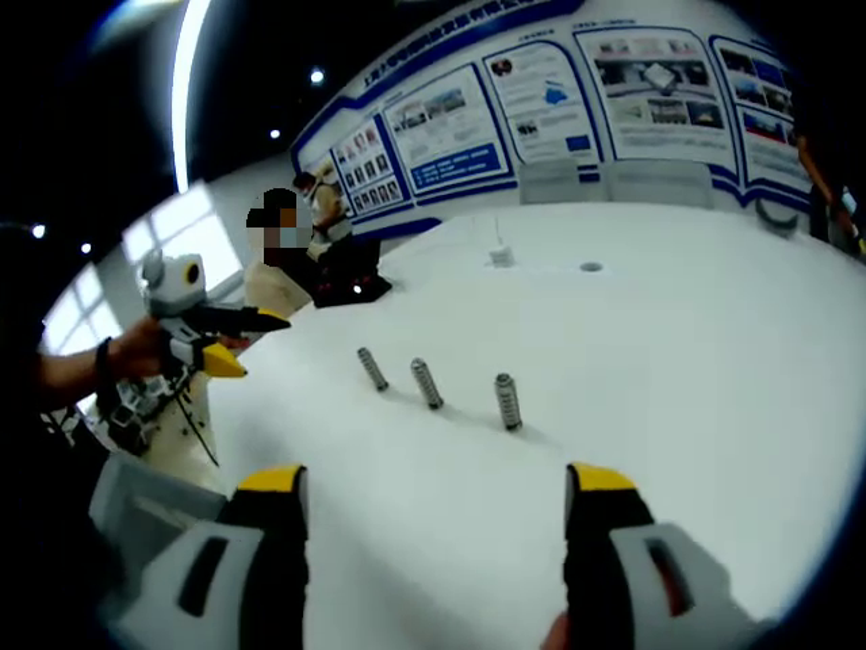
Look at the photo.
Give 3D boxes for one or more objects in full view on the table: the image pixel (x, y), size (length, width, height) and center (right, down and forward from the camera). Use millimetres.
1. metal spring: [504, 385]; [16, 9, 56]; [60, 63, 212] mm

